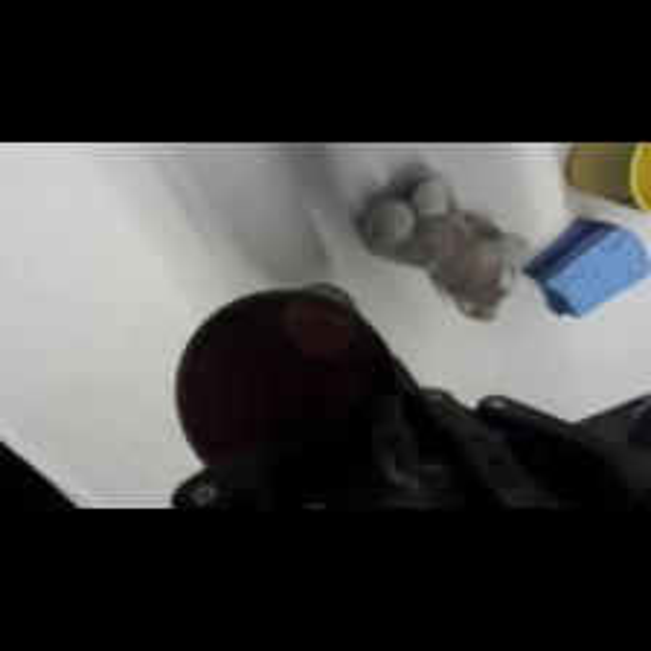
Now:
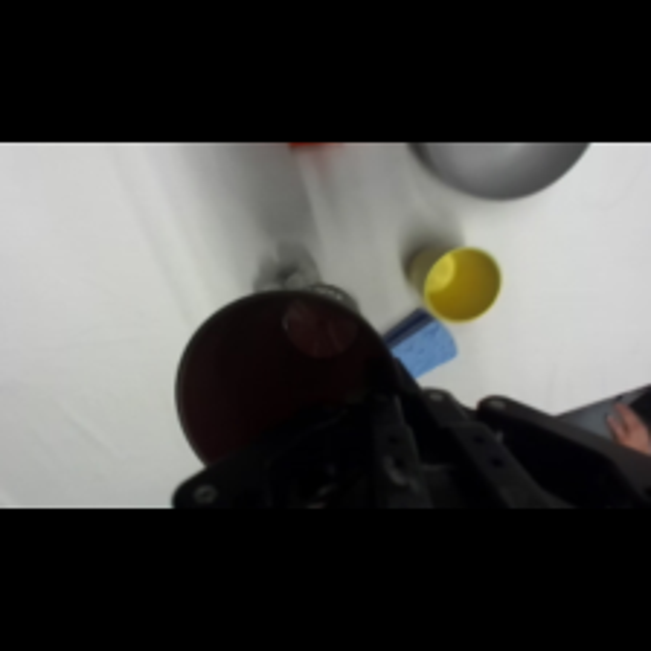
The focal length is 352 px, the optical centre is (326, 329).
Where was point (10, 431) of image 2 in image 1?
[91, 436]
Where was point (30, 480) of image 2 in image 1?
[121, 486]
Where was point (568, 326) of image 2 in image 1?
out of view
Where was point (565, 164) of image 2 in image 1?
out of view
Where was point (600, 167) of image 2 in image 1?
out of view
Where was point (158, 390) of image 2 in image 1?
hidden
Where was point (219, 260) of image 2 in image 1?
[301, 197]
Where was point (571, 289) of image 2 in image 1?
out of view
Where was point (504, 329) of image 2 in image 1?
out of view
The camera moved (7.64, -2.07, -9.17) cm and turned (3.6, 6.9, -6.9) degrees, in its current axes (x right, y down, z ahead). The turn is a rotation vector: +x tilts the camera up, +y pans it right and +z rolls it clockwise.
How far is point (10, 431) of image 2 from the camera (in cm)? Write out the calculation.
Same point in image 1: (91, 436)
Lens distortion: small
Corrected for the turn = (91, 436) rotated by (-3.6, -6.9, 6.9) degrees = (4, 437)
Disparity in x = 4 - 10 = -6 px, too small to triangulate
Depth ≈ 45.5 cm
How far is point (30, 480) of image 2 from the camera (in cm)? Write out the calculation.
Same point in image 1: (121, 486)
Lens distortion: small
Corrected for the turn = (121, 486) rotated by (-3.6, -6.9, 6.9) degrees = (30, 497)
Disparity in y = 497 - 480 = 17 px
Pixels from centre = 497 - 329 = 168 px
Depth = (focal length * move down - pixels from centre * move ahead) / disparity = (352 * (-2.07) - 168 * (-9.17)) / 17 = (-728.64 - (-1540.56)) / 17 = 811.92 / 17 = 47.8 cm
